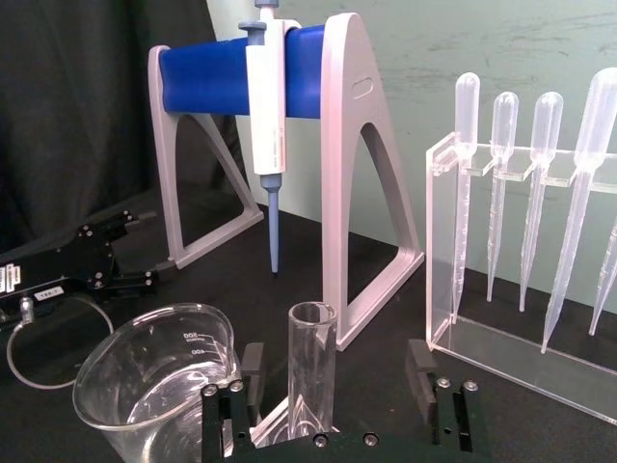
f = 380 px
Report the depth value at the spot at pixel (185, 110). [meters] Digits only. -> 0.444
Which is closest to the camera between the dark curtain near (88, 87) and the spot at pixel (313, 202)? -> dark curtain near (88, 87)
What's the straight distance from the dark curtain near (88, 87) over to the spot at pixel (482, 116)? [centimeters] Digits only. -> 72.5
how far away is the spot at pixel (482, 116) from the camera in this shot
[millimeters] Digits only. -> 642
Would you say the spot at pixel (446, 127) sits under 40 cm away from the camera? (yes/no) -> no
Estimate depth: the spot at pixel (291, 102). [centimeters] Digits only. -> 32.4
